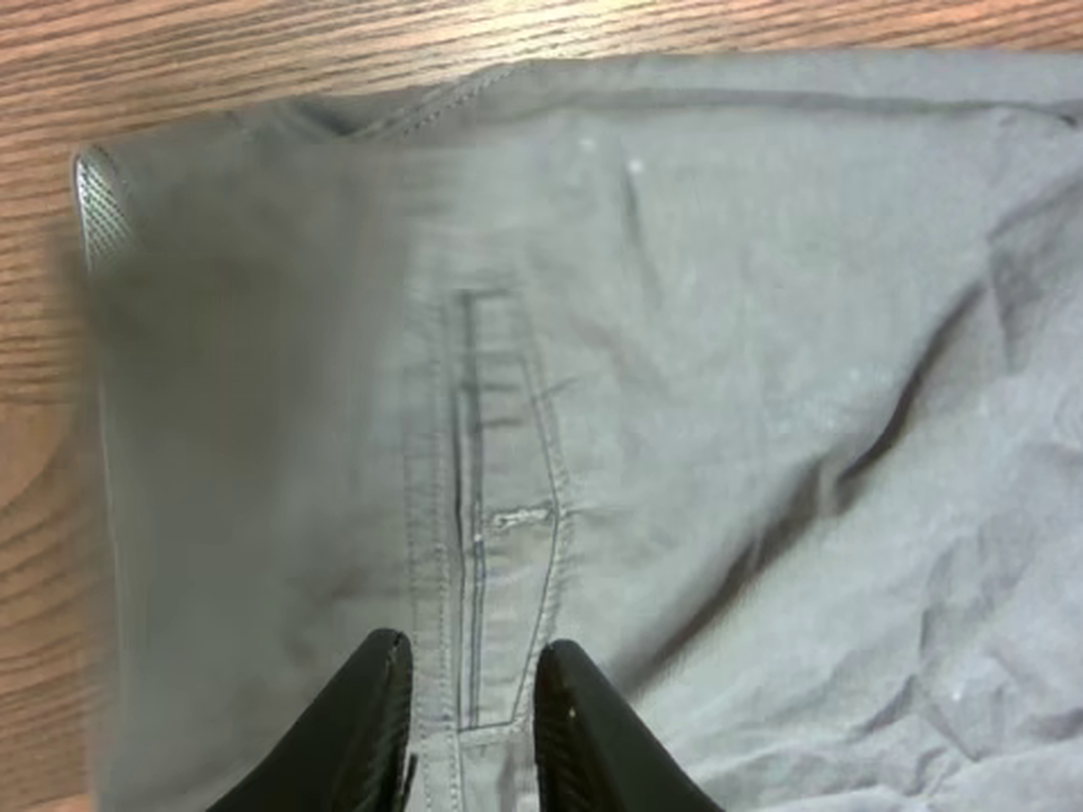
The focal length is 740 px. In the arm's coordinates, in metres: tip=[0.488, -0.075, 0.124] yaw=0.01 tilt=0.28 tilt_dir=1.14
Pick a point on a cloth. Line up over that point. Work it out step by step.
Cloth: pixel (772, 339)
Where the gripper would land: (422, 434)
Gap right in the picture ≈ 0.104 m
Gap up in the picture ≈ 0.029 m
Picture right, in the arm's axes = (cos(yaw), sin(yaw)) = (cos(0.01), sin(0.01)) = (1.000, 0.010)
Picture up, in the arm's axes = (-sin(yaw), cos(yaw)) = (-0.010, 1.000)
Move = gap right × picture right + gap up × picture up = 0.104 × (1.000, 0.010) + 0.029 × (-0.010, 1.000) = (0.104, 0.030) m
Goal = tip + move = (0.488, -0.075) + (0.104, 0.030) = (0.592, -0.045) m
Length of the move = √(0.104² + 0.030²) = 0.108 m
Lined up before the move (within 0.02 m)? 0.108 ≥ 0.02, so no
